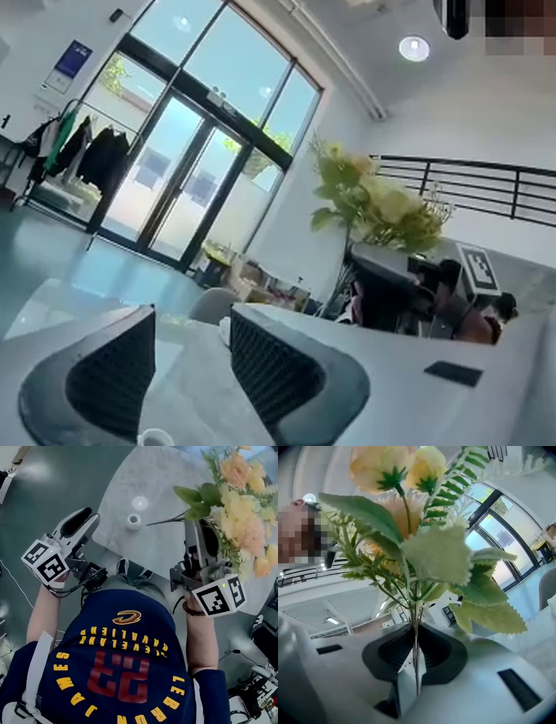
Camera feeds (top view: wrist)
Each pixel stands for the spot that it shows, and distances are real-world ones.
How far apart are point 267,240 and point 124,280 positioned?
254.6 centimetres

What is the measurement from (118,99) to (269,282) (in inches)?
141.59

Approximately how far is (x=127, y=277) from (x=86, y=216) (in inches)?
48.42

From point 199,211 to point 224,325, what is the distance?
297.5cm

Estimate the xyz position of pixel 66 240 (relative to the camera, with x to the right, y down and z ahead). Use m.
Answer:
(-2.300, 0.272, 1.869)

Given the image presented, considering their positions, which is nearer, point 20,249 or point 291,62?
point 20,249

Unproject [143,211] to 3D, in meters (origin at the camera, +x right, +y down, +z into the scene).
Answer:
(-1.899, -0.139, 2.921)

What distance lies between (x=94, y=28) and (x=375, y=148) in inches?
212.02

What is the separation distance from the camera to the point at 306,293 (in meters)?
4.428

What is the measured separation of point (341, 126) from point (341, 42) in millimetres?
1737

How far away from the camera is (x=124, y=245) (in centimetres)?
283.4

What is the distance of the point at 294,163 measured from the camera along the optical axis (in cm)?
438.3

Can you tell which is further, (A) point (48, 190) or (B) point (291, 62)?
(B) point (291, 62)

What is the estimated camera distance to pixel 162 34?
7.931ft

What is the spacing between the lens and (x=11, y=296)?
0.778 meters

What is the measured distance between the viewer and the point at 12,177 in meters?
1.448

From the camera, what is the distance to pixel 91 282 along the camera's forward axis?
1592mm

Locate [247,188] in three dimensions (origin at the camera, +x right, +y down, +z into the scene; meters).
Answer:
(-0.502, -0.599, 3.998)

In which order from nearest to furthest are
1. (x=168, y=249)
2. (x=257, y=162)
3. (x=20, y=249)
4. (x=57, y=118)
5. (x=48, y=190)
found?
(x=20, y=249)
(x=57, y=118)
(x=48, y=190)
(x=168, y=249)
(x=257, y=162)

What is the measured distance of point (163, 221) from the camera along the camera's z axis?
3.139 m

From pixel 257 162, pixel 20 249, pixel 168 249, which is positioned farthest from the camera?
pixel 257 162

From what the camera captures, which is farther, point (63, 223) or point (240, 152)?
point (240, 152)

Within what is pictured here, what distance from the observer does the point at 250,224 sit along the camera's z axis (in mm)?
4225
